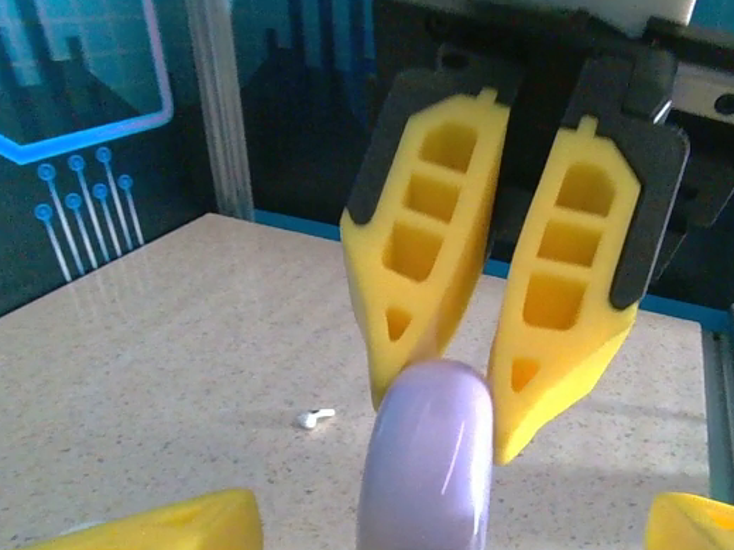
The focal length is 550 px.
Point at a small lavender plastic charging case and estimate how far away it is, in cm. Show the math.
Position in the image: (426, 474)
Edges: (361, 492), (487, 507)
Apparent span = sqrt((487 - 361)^2 + (507 - 492)^2) = 127 px
Physical span ≈ 1.9 cm
Distance from the camera = focal length * physical span / apparent span = 550 * 1.9 / 127 = 8.2 cm
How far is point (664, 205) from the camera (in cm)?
10.5
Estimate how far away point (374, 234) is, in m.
0.108
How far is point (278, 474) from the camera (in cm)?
42.1
